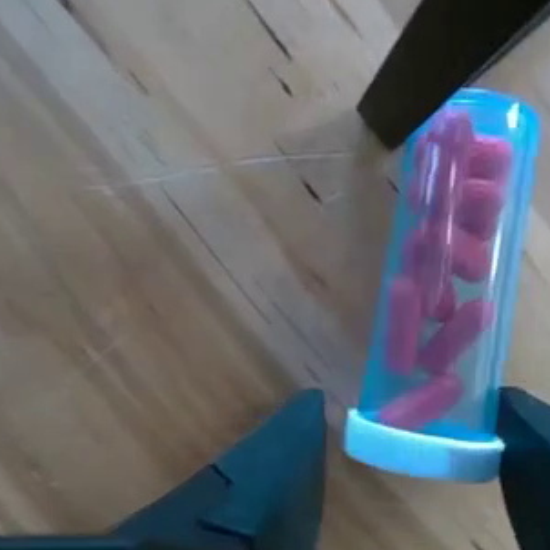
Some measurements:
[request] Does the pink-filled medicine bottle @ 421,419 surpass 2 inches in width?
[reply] No.
